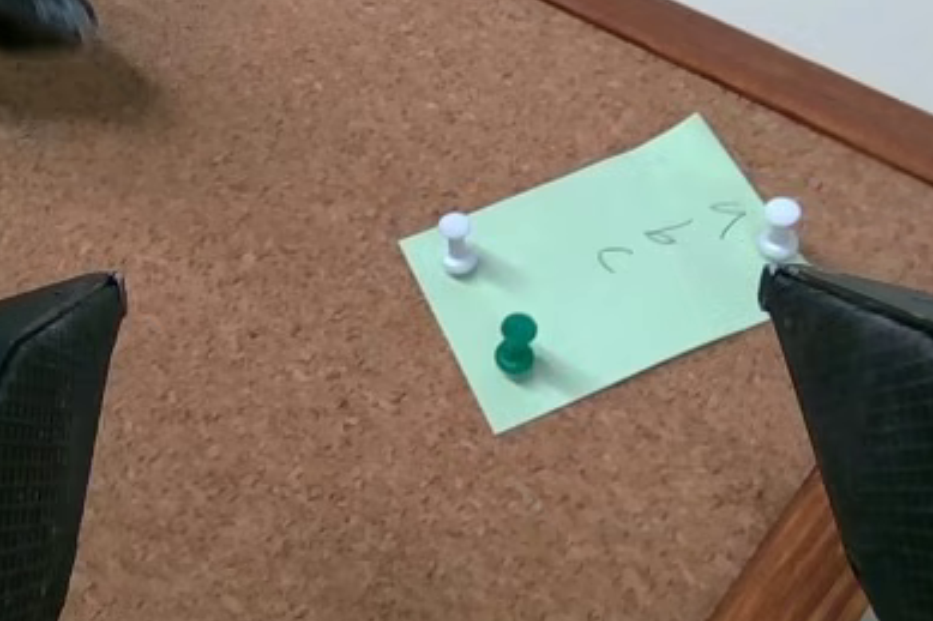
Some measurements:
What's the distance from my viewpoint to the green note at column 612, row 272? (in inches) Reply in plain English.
From the viewpoint of this photo, the green note at column 612, row 272 is 7.9 inches away.
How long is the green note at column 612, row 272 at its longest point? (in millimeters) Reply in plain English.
Judging from the image, the green note at column 612, row 272 is about 77 millimeters long.
